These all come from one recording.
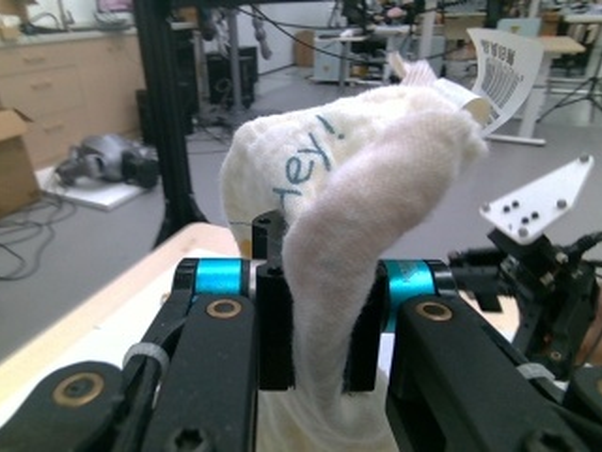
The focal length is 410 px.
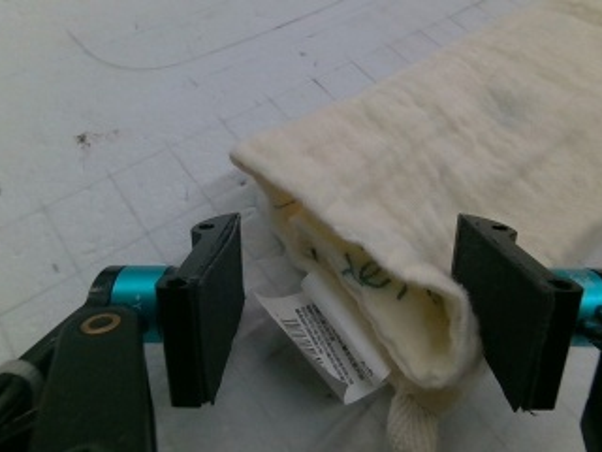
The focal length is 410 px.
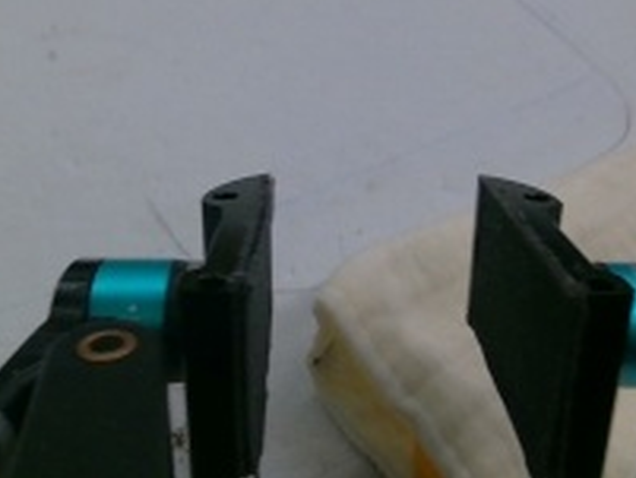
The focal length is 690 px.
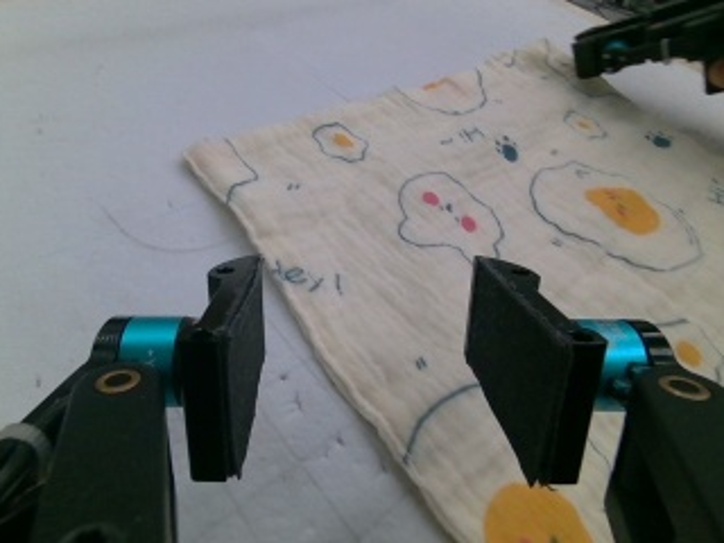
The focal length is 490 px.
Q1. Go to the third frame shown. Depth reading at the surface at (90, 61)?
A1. Roughly 0.6 ft

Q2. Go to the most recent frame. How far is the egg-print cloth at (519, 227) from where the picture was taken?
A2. Roughly 0.7 ft

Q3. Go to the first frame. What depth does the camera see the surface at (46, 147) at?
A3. Roughly 8.1 ft

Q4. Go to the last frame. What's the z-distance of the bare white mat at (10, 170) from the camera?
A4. Roughly 0.6 ft

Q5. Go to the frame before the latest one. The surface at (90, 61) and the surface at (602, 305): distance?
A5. Roughly 0.5 ft

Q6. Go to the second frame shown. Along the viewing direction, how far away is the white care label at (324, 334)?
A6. Roughly 0.3 ft

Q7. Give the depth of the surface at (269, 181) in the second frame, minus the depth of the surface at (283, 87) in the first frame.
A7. -15.8 ft

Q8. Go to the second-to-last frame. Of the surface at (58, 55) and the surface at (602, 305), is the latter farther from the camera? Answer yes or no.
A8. No

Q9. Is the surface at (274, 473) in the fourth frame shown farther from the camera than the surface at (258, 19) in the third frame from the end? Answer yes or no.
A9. No

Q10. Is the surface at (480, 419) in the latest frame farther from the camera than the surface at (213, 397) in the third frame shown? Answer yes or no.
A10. Yes

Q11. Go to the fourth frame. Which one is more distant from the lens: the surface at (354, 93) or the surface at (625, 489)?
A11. The surface at (354, 93)

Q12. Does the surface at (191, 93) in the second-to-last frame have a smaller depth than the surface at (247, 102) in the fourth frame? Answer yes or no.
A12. Yes

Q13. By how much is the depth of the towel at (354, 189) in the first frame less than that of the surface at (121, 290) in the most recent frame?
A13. 0.3 ft

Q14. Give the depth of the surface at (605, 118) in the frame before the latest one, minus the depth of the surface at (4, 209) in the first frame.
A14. -5.9 ft

